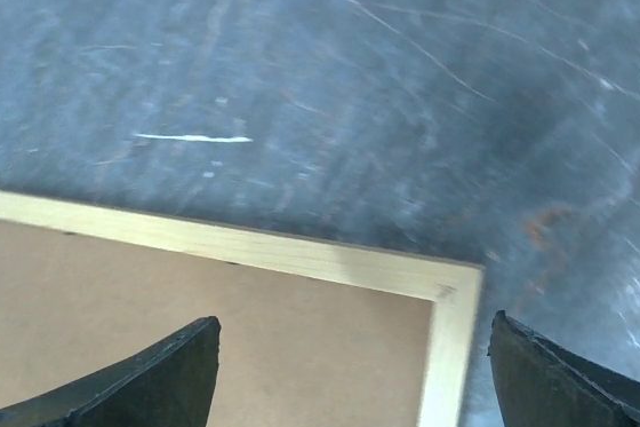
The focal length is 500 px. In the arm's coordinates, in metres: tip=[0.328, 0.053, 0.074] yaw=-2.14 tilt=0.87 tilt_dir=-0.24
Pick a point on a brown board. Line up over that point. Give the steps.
Brown board: pixel (20, 305)
Going straight down, the gripper lands at: (407, 301)
Offset right in the image ≈ -0.231 m
Offset up in the image ≈ -0.012 m
Image right, in the arm's axes = (cos(yaw), sin(yaw)) = (cos(-2.14), sin(-2.14)) = (-0.539, -0.842)
Image up, in the arm's axes = (-sin(yaw), cos(yaw)) = (0.842, -0.539)
Move = offset right * image right + offset up * image up = -0.231 * (-0.539, -0.842) + (-0.012) * (0.842, -0.539) = (0.114, 0.201) m
New position = tip + move = (0.328, 0.053) + (0.114, 0.201) = (0.442, 0.254) m
Length of the move = sqrt(0.114^2 + 0.201^2) = 0.231 m
Lined up already (within 0.02 m)? 0.231 >= 0.02, so no
